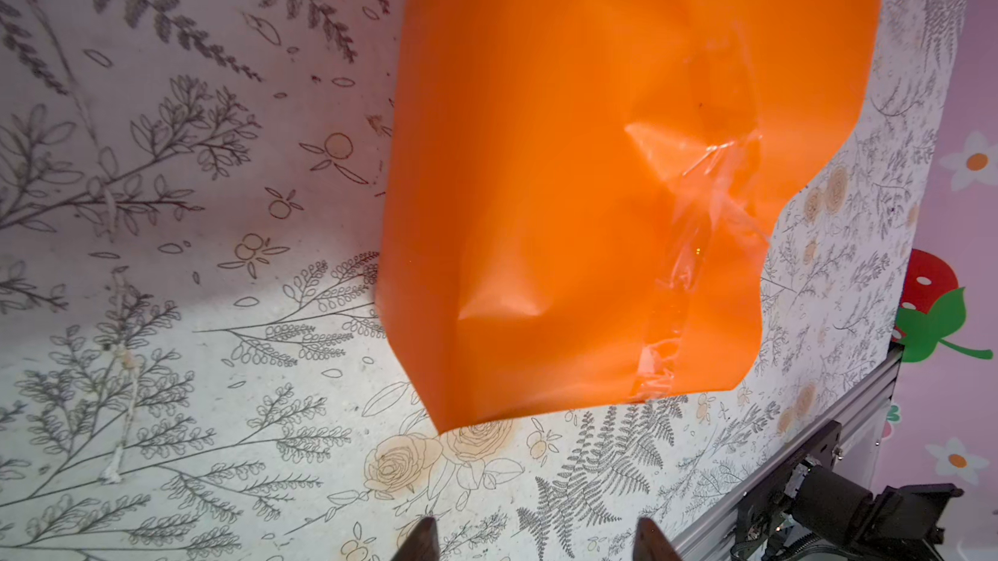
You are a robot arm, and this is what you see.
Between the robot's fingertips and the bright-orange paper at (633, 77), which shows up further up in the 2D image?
the bright-orange paper at (633, 77)
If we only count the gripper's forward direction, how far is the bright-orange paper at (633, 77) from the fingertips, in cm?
3.8
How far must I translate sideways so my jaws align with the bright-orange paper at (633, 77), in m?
right 0.022
